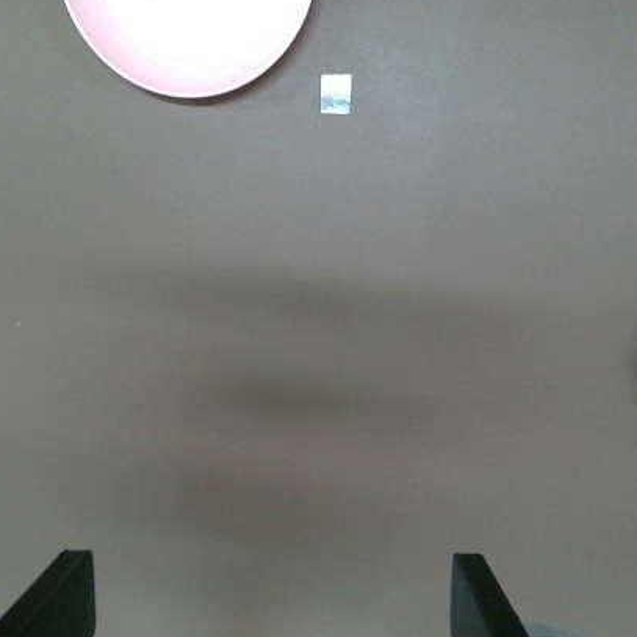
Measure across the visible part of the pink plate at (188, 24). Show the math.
Physical size ≈ 17.2 cm
Edge pixels: (77, 25), (301, 25)
Size in pixels = 301 − 77 = 224 px
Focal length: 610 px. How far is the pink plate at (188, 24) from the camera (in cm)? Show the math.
Distance = focal length × physical size ÷ size in pixels = 610 × 17.2 ÷ 224 = 46.8 cm
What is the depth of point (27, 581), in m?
0.635
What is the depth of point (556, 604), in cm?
61.0
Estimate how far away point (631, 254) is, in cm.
51.3
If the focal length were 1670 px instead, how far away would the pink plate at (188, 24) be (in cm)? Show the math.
Distance = focal length × physical size ÷ size in pixels = 1670 × 17.2 ÷ 224 = 128.2 cm
